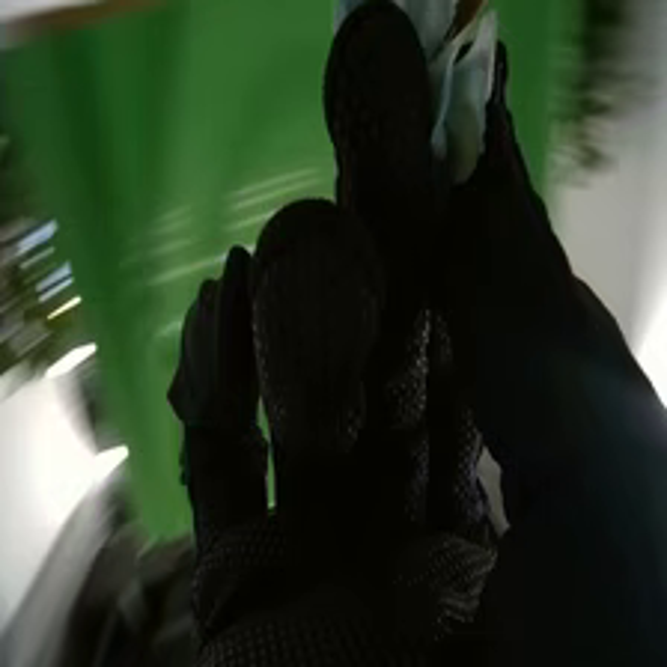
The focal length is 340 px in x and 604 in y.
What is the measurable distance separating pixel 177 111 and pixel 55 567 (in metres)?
2.910

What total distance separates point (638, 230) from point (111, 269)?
2.832 m

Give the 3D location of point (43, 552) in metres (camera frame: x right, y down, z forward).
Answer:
(-2.355, 0.999, 2.677)

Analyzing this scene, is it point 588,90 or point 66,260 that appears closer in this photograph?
point 66,260

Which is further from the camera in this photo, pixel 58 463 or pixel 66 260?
pixel 58 463

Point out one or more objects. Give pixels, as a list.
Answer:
- pale bluish-white flower [468, 96]

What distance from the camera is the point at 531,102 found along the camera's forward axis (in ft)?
4.128

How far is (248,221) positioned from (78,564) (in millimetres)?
3065

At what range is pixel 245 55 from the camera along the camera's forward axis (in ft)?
3.562

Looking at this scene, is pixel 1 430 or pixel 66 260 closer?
pixel 66 260

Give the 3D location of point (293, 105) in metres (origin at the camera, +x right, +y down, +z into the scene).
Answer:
(-0.148, -0.432, 1.143)

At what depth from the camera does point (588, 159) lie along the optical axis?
2.279 meters

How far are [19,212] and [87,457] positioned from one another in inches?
63.03

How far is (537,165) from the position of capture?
4.372 ft

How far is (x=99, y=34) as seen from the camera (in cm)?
100.7

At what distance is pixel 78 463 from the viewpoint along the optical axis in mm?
3124

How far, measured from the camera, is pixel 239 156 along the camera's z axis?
1145 mm

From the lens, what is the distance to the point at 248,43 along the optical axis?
108.0 cm
